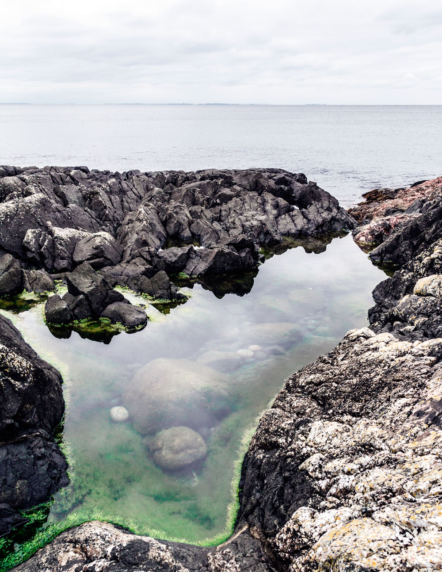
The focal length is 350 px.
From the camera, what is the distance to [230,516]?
31.6ft

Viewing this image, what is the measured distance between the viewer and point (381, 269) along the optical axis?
2836cm

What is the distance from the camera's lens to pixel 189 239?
3538 cm

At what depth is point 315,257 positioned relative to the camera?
32125mm

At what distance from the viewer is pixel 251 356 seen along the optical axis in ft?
55.6

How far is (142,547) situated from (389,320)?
1171cm

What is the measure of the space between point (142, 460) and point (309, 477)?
20.2 feet

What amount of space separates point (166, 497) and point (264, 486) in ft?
11.1

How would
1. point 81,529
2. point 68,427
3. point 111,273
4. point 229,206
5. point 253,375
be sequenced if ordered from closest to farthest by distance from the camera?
point 81,529 → point 68,427 → point 253,375 → point 111,273 → point 229,206

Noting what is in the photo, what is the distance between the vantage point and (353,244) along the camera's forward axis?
35.8 metres

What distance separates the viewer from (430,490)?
5.45 metres

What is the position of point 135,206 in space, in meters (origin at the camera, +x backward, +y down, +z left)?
(-42.09, -9.60, 10.34)

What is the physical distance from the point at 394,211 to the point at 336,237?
26.5ft

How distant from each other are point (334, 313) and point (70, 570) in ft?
58.6

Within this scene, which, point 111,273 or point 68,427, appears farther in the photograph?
point 111,273

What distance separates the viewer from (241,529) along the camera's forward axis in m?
8.38

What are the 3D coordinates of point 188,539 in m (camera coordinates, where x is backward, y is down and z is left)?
(-8.98, 6.51, 0.83)

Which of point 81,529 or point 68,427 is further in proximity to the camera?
point 68,427

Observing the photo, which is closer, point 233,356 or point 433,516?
point 433,516

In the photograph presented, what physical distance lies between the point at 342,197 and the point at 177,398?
175 feet

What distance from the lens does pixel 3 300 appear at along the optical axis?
71.7 ft

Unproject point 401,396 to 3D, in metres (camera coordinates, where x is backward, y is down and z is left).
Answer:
(-8.09, 2.55, -4.18)

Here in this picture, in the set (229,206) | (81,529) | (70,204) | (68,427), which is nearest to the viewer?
(81,529)
